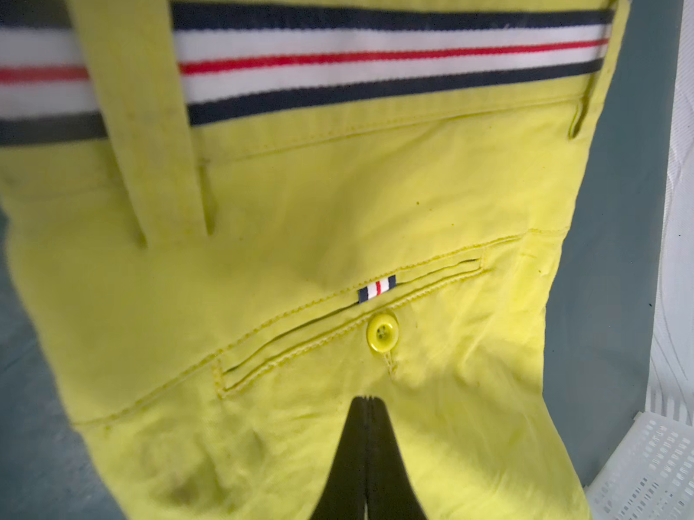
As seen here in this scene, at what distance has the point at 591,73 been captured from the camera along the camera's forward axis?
0.138 meters

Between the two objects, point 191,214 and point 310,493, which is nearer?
point 191,214

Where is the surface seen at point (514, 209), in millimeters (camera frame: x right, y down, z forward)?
(88, -25, 147)

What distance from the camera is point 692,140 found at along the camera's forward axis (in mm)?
241

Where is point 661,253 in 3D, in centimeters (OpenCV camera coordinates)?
(36.6, -0.7, 31.2)

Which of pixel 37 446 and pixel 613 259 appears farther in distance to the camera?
pixel 613 259

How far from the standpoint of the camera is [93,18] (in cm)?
6.6

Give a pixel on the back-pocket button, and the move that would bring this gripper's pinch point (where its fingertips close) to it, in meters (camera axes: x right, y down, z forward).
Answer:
(381,333), offset (0.009, -0.017, 0.037)

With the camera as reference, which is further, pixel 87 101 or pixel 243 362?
pixel 243 362

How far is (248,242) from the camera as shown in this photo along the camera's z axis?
0.100 metres

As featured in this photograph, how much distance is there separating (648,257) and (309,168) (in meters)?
0.393

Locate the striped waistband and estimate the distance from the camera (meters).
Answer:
[388,59], 0.096 meters

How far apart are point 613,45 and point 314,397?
21.8 centimetres

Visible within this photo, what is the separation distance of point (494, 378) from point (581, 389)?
225mm

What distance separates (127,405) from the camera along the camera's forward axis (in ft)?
0.326

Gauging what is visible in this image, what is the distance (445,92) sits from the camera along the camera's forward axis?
110mm

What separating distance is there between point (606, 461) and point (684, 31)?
56.5 centimetres

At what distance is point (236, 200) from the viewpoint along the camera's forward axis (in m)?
0.094

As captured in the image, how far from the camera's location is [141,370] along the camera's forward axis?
9.8 centimetres
